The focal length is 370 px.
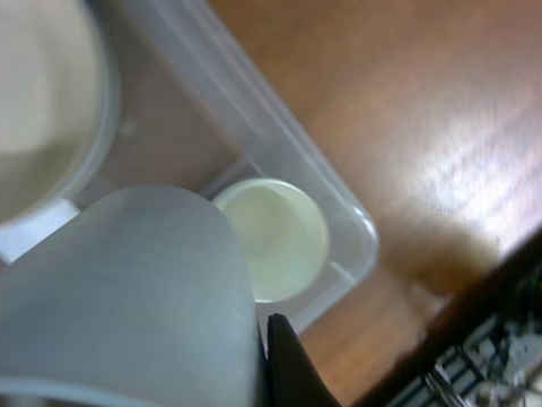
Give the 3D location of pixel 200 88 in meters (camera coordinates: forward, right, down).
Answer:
(0.322, -0.062, -0.101)

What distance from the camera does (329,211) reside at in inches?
13.90

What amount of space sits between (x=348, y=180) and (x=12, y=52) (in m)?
0.295

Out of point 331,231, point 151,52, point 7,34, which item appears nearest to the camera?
point 7,34

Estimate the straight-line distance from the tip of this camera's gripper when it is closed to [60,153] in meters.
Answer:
0.252

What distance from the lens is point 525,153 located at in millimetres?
386

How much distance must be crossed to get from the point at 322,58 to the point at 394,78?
0.243 feet

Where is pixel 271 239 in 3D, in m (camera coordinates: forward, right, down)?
(0.279, 0.000, 0.027)

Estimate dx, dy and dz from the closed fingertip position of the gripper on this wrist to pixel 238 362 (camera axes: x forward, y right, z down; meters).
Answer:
(-0.027, -0.003, -0.004)

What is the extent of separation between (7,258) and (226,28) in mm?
273

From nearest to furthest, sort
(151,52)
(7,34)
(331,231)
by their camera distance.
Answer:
(7,34)
(151,52)
(331,231)

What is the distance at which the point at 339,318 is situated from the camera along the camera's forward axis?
1.191 feet

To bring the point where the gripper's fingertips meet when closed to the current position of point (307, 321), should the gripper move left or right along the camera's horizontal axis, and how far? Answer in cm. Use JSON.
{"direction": "right", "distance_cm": 3.9}

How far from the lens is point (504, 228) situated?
0.388 m

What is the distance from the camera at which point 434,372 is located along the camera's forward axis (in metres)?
0.364

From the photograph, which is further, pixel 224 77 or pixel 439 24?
pixel 439 24

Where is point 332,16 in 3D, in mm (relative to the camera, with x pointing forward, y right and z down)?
(338, 57, -172)

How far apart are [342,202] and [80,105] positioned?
23.8cm

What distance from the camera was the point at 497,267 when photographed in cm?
39.0

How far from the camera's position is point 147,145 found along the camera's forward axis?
317mm

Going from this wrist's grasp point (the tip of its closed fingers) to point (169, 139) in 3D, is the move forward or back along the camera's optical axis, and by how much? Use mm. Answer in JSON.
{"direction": "forward", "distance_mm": 225}

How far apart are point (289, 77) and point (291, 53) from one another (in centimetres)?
2.1

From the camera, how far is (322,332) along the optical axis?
0.361 m

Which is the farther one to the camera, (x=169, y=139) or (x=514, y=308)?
(x=514, y=308)

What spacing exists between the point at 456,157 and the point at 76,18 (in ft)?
1.146

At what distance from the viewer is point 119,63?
308 mm

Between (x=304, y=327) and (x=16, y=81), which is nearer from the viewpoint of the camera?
(x=16, y=81)
